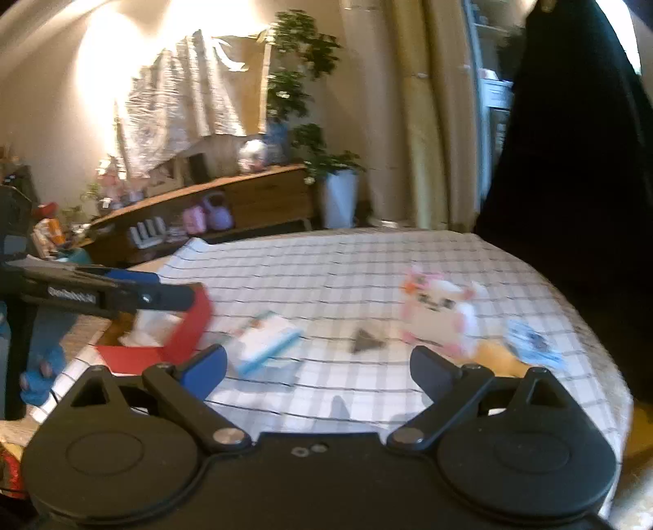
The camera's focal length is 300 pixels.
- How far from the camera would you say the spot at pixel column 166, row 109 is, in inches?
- 65.1 in.
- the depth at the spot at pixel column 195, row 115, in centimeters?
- 170.1 cm.
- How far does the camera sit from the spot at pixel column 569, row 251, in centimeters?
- 46.4 cm.
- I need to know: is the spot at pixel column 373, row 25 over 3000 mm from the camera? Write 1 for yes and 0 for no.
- 0
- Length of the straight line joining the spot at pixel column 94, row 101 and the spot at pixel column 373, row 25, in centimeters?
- 209.8 cm.
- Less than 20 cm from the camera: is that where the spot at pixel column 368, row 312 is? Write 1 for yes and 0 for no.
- 0
